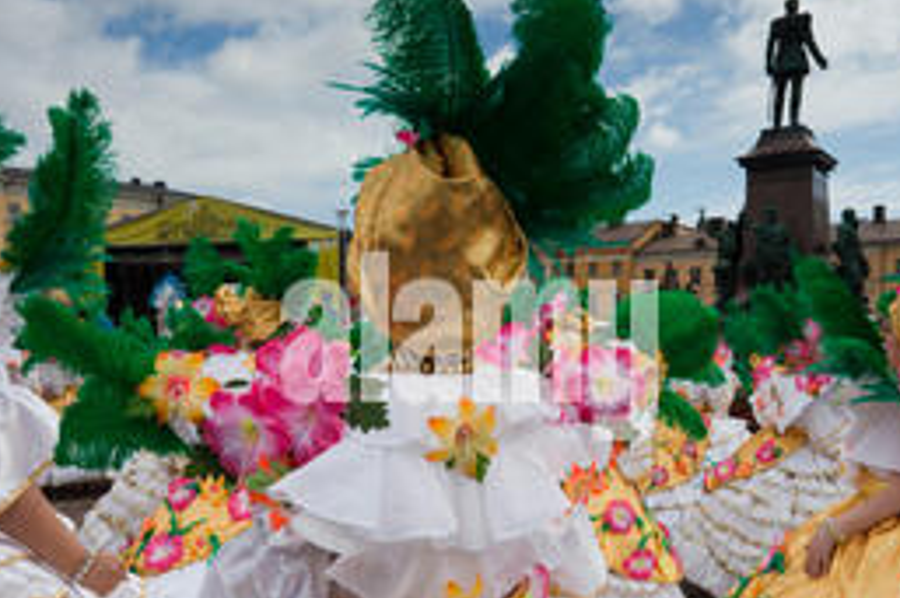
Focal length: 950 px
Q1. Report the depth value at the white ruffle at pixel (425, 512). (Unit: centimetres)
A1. 106.6 cm

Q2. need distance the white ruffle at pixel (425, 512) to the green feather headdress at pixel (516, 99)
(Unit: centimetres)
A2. 50.8 cm

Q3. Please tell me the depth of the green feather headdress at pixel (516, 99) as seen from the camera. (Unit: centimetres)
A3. 114.5 cm

